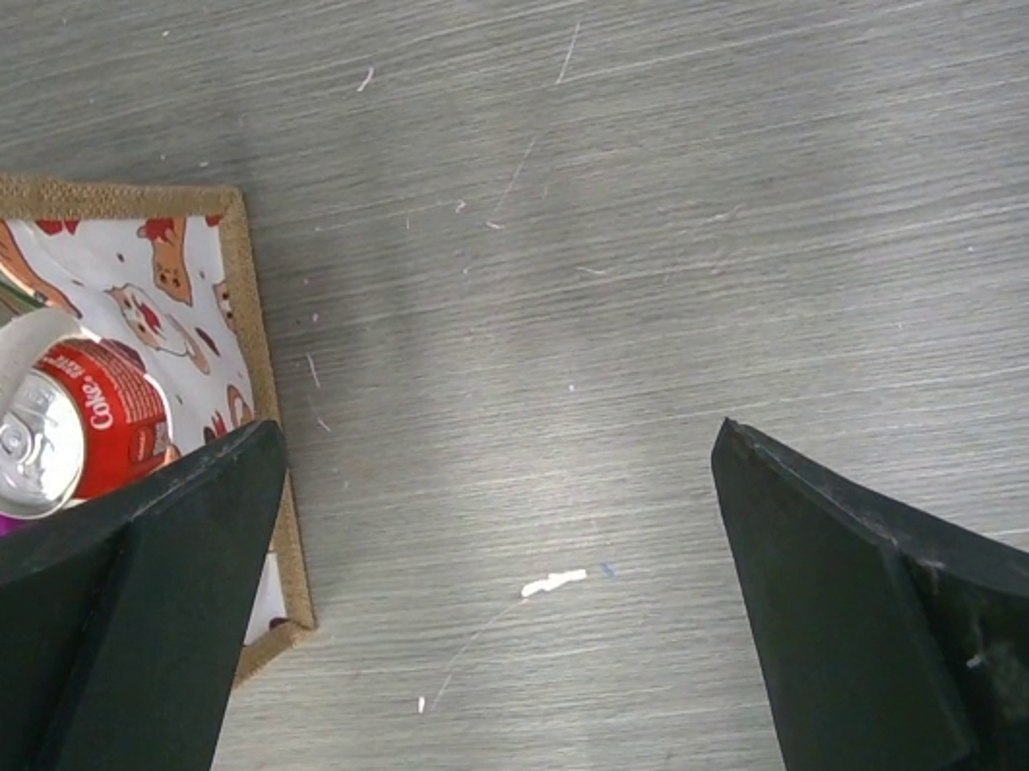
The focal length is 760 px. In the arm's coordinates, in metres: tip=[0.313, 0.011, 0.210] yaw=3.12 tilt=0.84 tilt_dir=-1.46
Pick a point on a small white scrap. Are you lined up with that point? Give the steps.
Small white scrap: pixel (555, 584)
Where the gripper would land, going straight down: (565, 368)
Gap right in the image ≈ -0.005 m
Gap up in the image ≈ -0.101 m
Image right, in the arm's axes = (cos(yaw), sin(yaw)) = (cos(3.12), sin(3.12)) = (-1.000, 0.022)
Image up, in the arm's axes = (-sin(yaw), cos(yaw)) = (-0.022, -1.000)
Move = gap right × image right + gap up × image up = -0.005 × (-1.000, 0.022) + (-0.101) × (-0.022, -1.000) = (0.007, 0.101) m
Goal = tip + move = (0.313, 0.011) + (0.007, 0.101) = (0.320, 0.112) m
Length of the move = √(0.007² + 0.101²) = 0.101 m
Lined up (within 0.02 m)? 0.101 ≥ 0.02, so no
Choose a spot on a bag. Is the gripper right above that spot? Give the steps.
Bag: pixel (130, 200)
Where the gripper would land, going straight down: (565, 368)
Gap right in the image ≈ -0.154 m
Gap up in the image ≈ 0.066 m
Image right, in the arm's axes = (cos(yaw), sin(yaw)) = (cos(3.12), sin(3.12)) = (-1.000, 0.022)
Image up, in the arm's axes = (-sin(yaw), cos(yaw)) = (-0.022, -1.000)
Move = gap right × image right + gap up × image up = -0.154 × (-1.000, 0.022) + 0.066 × (-0.022, -1.000) = (0.153, -0.069) m
Goal = tip + move = (0.313, 0.011) + (0.153, -0.069) = (0.466, -0.058) m
Length of the move = √(0.153² + (-0.069)²) = 0.168 m
Lined up (within 0.02 m)? 0.168 ≥ 0.02, so no
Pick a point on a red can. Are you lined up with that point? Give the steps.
Red can: pixel (62, 423)
Where the gripper would land, going straight down: (565, 368)
Gap right in the image ≈ -0.162 m
Gap up in the image ≈ -0.012 m
Image right, in the arm's axes = (cos(yaw), sin(yaw)) = (cos(3.12), sin(3.12)) = (-1.000, 0.022)
Image up, in the arm's axes = (-sin(yaw), cos(yaw)) = (-0.022, -1.000)
Move = gap right × image right + gap up × image up = -0.162 × (-1.000, 0.022) + (-0.012) × (-0.022, -1.000) = (0.162, 0.008) m
Goal = tip + move = (0.313, 0.011) + (0.162, 0.008) = (0.475, 0.019) m
Length of the move = √(0.162² + 0.008²) = 0.162 m
Lined up (within 0.02 m)? 0.162 ≥ 0.02, so no
